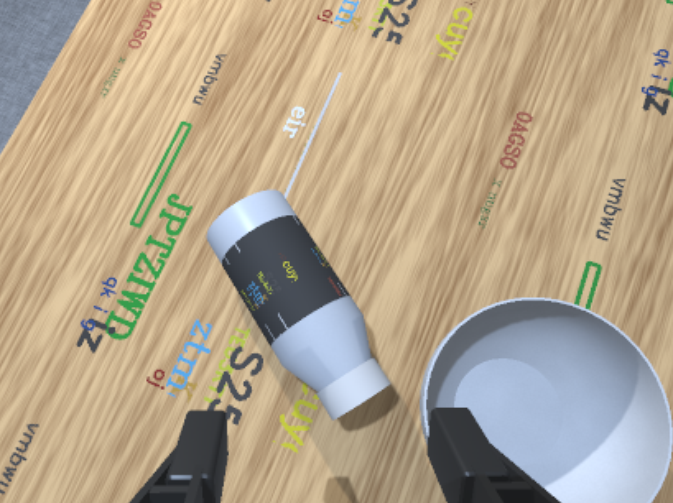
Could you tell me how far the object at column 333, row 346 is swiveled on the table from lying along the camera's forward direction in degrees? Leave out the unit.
33
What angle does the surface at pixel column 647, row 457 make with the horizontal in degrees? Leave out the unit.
84
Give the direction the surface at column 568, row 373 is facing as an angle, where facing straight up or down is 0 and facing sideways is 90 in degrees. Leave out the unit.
44
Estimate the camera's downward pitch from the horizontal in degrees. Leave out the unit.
73
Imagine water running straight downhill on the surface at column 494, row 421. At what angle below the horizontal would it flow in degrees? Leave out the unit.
0
